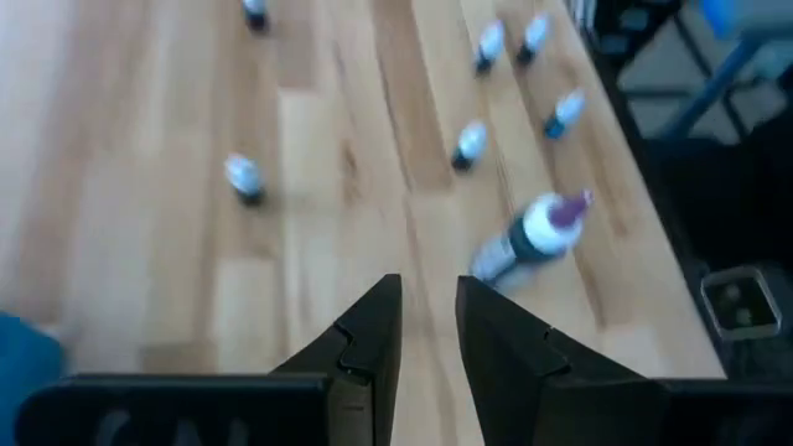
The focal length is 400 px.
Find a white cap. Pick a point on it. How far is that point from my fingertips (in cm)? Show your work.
Where the fingertips would meet: pixel (436, 297), depth ≈ 11.0 cm
White cap: pixel (472, 144), depth ≈ 31.1 cm
Forward = object depth − fingertip depth = 31.1 − 11.0 = 20.1 cm
Right of the fingertips ≈ 4.7 cm
Down from the fingertips ≈ -8.4 cm
Straight-line distance = √(forward² + right² + down²) = √(20.1² + 4.7² + (-8.4)²) = 22.3 cm
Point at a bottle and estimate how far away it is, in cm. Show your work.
Pixel: (540, 236)
Edges: (517, 216), (554, 260)
Size in the image = √((554 − 517)² + (260 − 216)²) = 57 px
Actual size ≈ 3.2 cm
Distance = focal length × actual size ÷ size in the image = 400 × 3.2 ÷ 57 = 22.5 cm
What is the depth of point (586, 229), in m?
0.343
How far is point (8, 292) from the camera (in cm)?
24.2
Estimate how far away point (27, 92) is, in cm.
29.8
